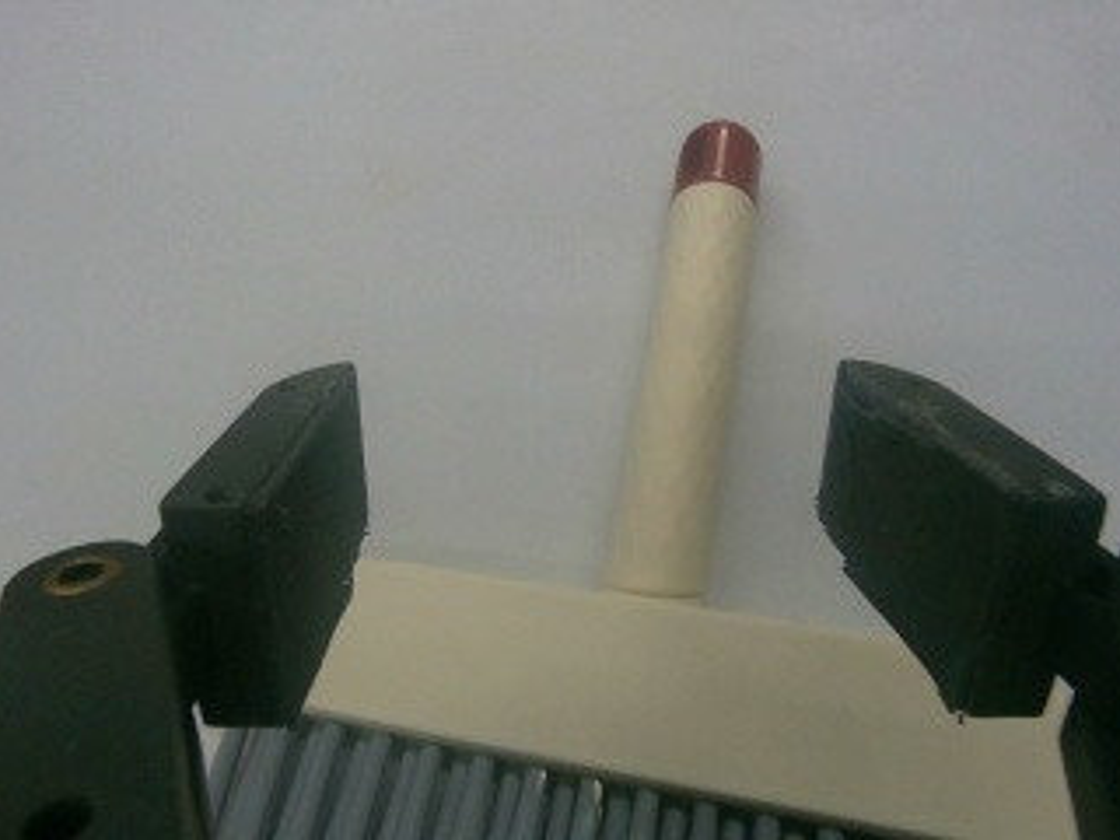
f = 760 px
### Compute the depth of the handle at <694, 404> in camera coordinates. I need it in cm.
18.6 cm

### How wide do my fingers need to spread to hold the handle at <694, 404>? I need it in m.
0.023 m

